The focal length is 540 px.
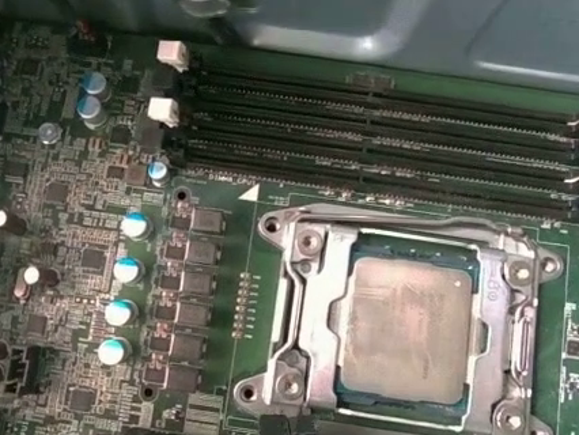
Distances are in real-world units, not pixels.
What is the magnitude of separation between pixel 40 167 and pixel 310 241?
9.6 centimetres

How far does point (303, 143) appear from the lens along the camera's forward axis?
188 mm

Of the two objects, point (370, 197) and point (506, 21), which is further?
point (370, 197)

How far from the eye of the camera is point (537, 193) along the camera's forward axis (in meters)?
0.19

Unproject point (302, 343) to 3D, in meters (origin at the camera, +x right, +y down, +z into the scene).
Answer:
(0.004, 0.040, 0.171)

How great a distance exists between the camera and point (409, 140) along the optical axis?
19.0cm

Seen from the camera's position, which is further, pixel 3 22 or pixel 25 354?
pixel 3 22

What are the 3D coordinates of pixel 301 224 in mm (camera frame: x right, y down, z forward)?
(4, 3, 179)

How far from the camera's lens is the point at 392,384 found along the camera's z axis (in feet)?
0.56

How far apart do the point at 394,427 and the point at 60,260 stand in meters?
0.12

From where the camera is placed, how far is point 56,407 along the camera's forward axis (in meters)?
0.17

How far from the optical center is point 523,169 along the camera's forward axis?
190 millimetres

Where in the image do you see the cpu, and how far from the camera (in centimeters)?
(407, 329), 17.3 centimeters

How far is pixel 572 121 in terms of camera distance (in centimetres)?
19.2

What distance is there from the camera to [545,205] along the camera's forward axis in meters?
0.19

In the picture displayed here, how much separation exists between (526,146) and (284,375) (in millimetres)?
114

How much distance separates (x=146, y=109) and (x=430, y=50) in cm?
9.9
